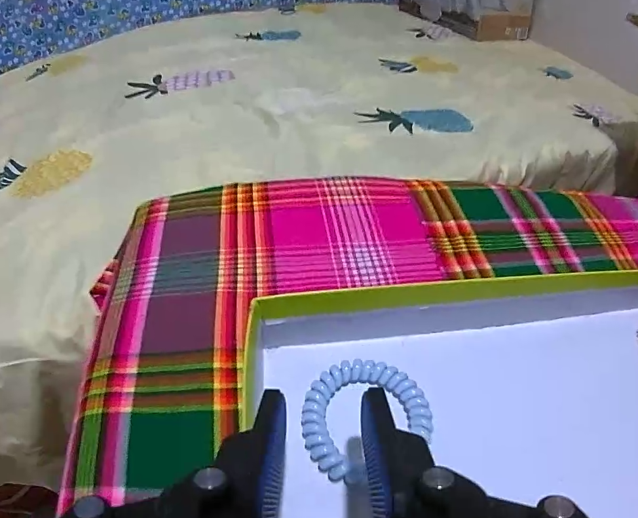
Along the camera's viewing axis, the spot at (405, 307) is 18 cm out.
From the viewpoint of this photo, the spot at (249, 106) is 55 cm away.
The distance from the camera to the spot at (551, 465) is 14 cm.
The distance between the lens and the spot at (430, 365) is 17 cm.
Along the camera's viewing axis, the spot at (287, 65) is 71 cm out.
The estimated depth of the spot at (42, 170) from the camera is 43 cm.
